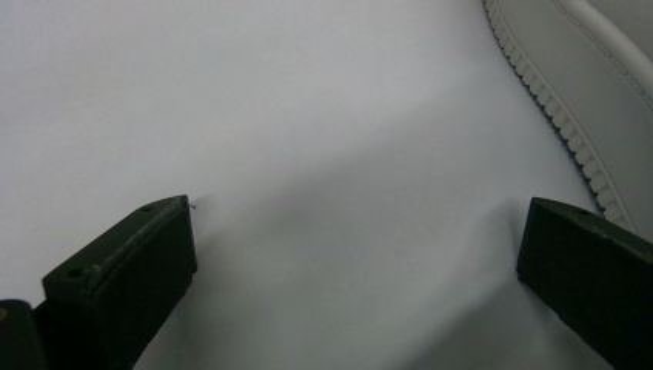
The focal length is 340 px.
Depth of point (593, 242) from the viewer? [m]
0.071 meters
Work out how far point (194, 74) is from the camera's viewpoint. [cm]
13.7 centimeters
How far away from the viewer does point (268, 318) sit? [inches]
3.5 inches
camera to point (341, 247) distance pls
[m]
0.095 meters
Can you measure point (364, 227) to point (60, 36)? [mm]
145 millimeters
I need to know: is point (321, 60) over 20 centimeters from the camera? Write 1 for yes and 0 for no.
0
